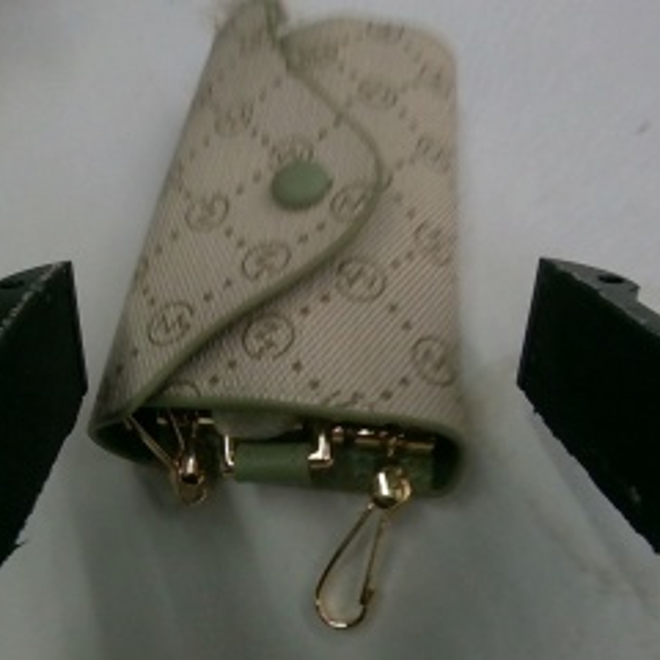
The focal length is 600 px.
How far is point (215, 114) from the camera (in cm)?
12.4
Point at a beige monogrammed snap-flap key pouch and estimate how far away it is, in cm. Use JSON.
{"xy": [281, 378], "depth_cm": 9.0}
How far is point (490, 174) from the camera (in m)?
0.144
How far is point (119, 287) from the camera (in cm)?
13.9
